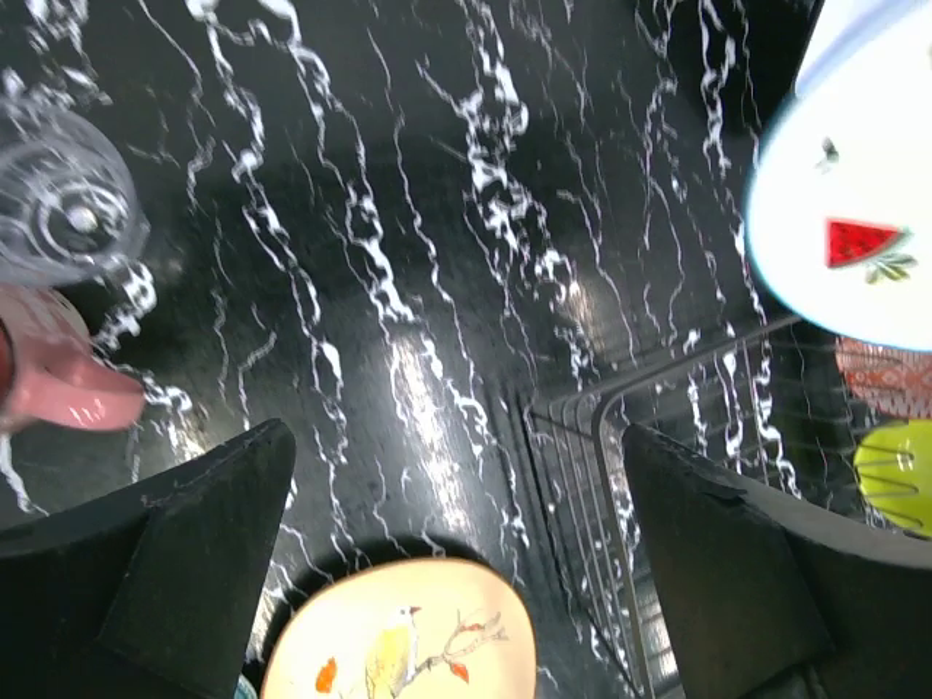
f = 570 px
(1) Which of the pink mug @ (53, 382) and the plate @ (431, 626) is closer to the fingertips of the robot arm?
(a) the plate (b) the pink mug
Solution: (b) the pink mug
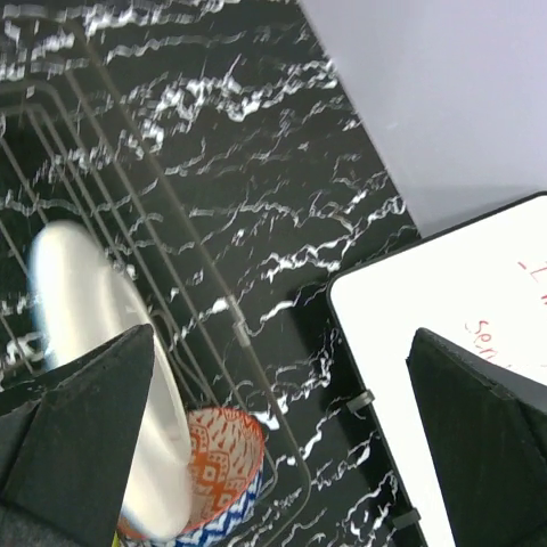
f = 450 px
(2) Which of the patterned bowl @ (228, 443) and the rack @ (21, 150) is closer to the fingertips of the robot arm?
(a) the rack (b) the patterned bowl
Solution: (b) the patterned bowl
